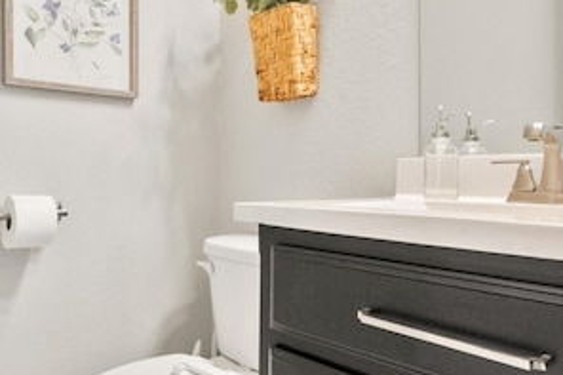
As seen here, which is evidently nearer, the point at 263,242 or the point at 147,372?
the point at 263,242

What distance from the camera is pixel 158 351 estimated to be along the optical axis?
1809 millimetres

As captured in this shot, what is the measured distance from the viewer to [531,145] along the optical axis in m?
1.21

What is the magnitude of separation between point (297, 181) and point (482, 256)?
110 centimetres

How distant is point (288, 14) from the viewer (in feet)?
5.16

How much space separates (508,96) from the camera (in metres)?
1.25

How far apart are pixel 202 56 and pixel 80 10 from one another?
460 millimetres

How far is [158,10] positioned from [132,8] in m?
0.11

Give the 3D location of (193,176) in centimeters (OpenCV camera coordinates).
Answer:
(-31, -4, 192)

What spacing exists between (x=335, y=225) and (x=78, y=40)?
1150 mm

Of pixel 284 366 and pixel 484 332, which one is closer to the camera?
pixel 484 332

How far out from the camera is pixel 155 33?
1.80 meters

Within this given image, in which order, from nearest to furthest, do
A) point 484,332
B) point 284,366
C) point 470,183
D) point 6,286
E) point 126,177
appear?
point 484,332 → point 284,366 → point 470,183 → point 6,286 → point 126,177

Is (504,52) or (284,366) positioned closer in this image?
(284,366)

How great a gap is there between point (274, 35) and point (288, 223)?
897 millimetres

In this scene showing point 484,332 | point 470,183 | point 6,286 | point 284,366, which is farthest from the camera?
point 6,286

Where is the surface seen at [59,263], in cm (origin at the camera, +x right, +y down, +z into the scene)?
(-64, 22, 157)

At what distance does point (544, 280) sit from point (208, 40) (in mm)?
1602

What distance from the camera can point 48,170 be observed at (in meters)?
1.54

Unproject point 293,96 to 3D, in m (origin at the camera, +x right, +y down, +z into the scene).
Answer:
(0.04, -0.27, 1.63)

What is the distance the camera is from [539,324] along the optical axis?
23.0 inches

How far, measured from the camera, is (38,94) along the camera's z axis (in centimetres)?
153

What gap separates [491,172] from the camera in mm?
1204
